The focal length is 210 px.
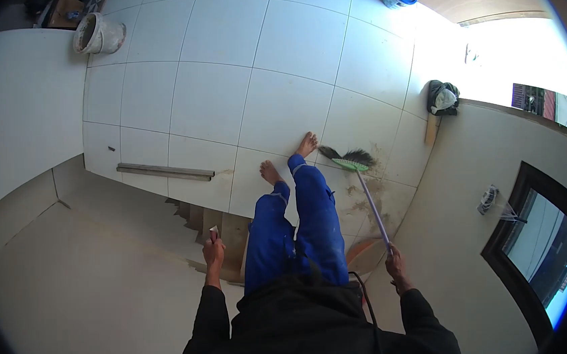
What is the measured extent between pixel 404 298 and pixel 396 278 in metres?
0.101

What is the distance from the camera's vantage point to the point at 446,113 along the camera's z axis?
107.8 centimetres

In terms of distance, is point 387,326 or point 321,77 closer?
point 321,77

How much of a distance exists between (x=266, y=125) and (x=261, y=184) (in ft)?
1.297

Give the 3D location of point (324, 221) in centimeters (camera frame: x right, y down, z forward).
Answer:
(13.0, 14.1, 63.6)

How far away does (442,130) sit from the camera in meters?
1.181

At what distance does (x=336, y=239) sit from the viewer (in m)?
0.579

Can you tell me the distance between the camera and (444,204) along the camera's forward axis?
1.005m

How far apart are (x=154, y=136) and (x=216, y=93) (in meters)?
0.587

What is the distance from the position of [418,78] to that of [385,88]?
12.43 inches

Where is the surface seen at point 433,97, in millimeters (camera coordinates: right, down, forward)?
(1073, -560, 1104)

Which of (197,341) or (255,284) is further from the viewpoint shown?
(255,284)

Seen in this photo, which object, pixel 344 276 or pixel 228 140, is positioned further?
pixel 228 140

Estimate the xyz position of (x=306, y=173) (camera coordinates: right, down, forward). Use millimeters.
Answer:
(97, -14, 883)

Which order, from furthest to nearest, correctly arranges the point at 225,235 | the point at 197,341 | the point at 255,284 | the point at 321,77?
the point at 225,235 → the point at 321,77 → the point at 255,284 → the point at 197,341

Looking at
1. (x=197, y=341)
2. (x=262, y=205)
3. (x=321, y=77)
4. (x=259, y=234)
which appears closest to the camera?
(x=197, y=341)

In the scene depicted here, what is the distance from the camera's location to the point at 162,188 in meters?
1.434

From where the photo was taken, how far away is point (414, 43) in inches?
40.52

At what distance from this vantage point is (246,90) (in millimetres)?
1172

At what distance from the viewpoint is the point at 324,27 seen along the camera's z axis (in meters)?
1.024

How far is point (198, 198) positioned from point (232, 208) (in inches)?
10.54

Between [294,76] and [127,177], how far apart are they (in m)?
1.548

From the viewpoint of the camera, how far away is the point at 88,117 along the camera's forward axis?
48.63 inches
